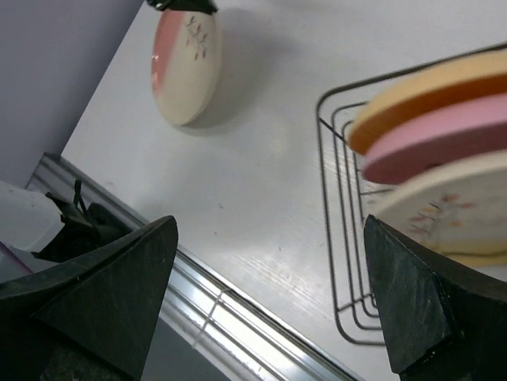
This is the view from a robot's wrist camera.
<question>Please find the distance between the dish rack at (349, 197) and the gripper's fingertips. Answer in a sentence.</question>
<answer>The distance separating the dish rack from the fingertips is 0.310 metres.</answer>
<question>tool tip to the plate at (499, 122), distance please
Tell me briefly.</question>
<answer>Distance from the fingertips to the plate at (499, 122): 0.164 metres.</answer>
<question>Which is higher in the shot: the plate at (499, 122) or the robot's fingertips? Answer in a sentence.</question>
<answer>In the shot, the plate at (499, 122) appears higher than the robot's fingertips.</answer>
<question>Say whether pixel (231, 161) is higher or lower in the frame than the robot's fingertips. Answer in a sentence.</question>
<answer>In the frame, pixel (231, 161) appears higher than the robot's fingertips.</answer>
